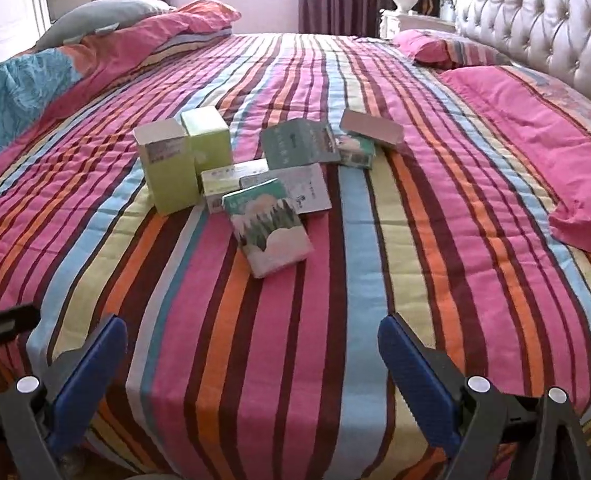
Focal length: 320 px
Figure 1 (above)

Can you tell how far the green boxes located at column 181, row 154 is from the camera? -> 287 mm.
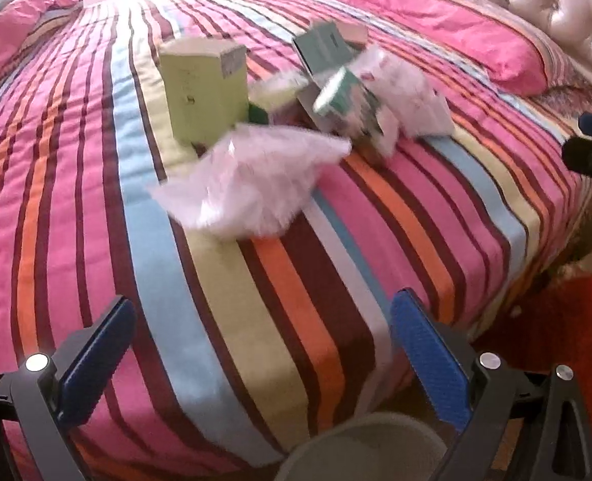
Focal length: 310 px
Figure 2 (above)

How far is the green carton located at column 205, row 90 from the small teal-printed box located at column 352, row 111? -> 112 mm.
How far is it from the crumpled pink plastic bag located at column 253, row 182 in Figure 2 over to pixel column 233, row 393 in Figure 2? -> 121 mm.
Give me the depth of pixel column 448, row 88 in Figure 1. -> 706 mm.
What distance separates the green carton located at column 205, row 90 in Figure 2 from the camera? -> 206 mm.
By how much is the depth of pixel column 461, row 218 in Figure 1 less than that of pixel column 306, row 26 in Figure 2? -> 163 mm.
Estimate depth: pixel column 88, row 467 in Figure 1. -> 462 mm.
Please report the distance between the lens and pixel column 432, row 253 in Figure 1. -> 284 mm.
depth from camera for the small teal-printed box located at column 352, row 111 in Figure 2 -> 218 mm.
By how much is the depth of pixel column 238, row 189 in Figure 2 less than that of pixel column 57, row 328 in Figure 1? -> 39 mm.
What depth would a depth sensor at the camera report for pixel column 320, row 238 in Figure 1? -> 296 mm.
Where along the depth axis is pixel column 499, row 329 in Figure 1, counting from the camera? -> 221 mm.
